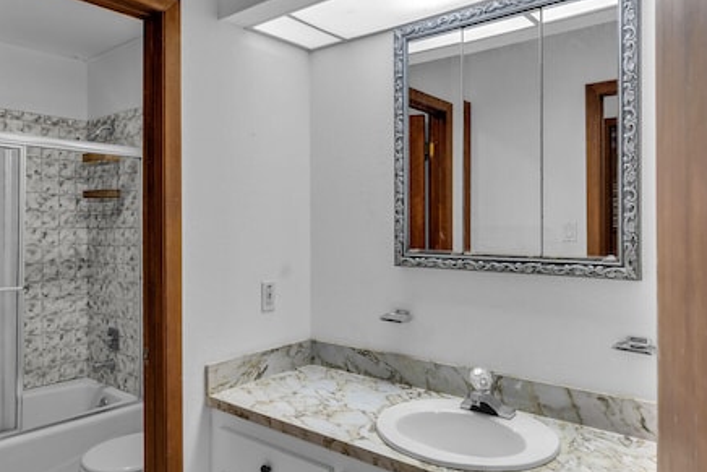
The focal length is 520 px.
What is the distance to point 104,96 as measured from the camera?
2.98 m

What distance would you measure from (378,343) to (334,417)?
48 centimetres

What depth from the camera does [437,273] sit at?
1.86 metres

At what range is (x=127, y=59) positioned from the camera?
2.82m

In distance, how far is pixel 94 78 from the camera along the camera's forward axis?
302 centimetres

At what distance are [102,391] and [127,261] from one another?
80 centimetres

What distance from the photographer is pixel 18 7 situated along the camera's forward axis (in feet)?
7.46

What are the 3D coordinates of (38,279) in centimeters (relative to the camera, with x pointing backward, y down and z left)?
(-283, 26, 184)

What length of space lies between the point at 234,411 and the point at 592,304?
3.69 feet

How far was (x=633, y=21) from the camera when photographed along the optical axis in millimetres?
1466

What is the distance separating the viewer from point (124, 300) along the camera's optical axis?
9.55 feet

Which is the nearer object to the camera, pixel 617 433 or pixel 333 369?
pixel 617 433

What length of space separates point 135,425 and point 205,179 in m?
1.78

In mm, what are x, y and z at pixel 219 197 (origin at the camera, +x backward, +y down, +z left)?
(-1781, -137, 475)

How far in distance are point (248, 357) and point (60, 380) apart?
1779 mm

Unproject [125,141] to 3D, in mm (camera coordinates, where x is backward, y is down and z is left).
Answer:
(-2895, -552, 1339)

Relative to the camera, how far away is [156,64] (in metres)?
1.61

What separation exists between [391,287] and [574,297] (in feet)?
2.02

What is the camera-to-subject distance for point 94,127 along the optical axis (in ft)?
10.0

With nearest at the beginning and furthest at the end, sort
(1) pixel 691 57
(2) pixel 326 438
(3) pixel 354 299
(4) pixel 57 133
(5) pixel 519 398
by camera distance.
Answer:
(1) pixel 691 57 < (2) pixel 326 438 < (5) pixel 519 398 < (3) pixel 354 299 < (4) pixel 57 133

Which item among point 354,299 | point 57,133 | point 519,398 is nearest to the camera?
point 519,398

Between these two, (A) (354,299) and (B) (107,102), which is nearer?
(A) (354,299)
